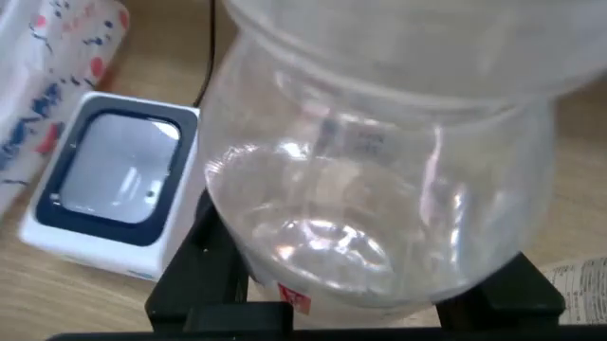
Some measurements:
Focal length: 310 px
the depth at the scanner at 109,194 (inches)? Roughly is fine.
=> 8
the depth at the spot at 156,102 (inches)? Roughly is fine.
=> 8
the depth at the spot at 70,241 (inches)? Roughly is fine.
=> 7
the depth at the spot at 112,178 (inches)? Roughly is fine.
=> 8
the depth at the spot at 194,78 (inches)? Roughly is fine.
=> 11
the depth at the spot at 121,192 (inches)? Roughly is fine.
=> 8
